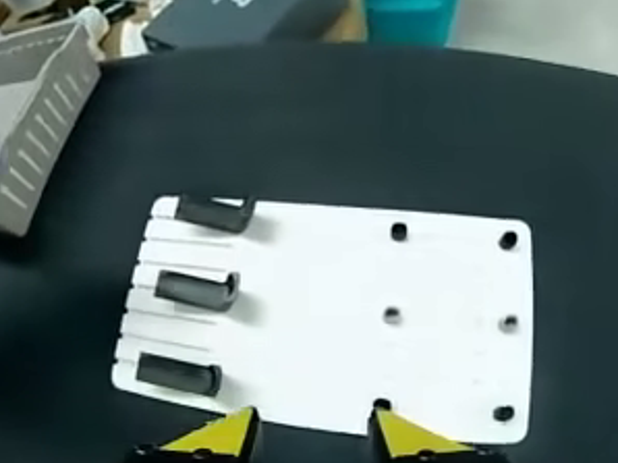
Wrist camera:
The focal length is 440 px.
[request] I'd like to know the width of the white perforated board near x=303, y=347.
[reply] 0.156 m
[request] I'd like the distance from the camera to the white perforated board near x=303, y=347.
[reply] 0.289 m
